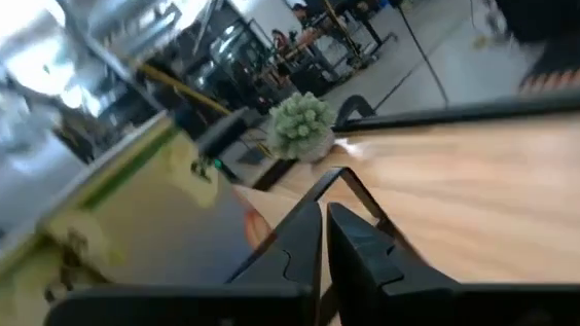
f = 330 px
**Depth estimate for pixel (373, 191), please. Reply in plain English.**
Depth: 1.5 ft.

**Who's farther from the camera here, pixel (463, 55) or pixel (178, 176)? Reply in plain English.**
Pixel (463, 55), I'd say.

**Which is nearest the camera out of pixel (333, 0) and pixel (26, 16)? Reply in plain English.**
That would be pixel (26, 16).

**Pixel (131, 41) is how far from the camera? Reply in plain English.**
I'd estimate 15.2 ft.

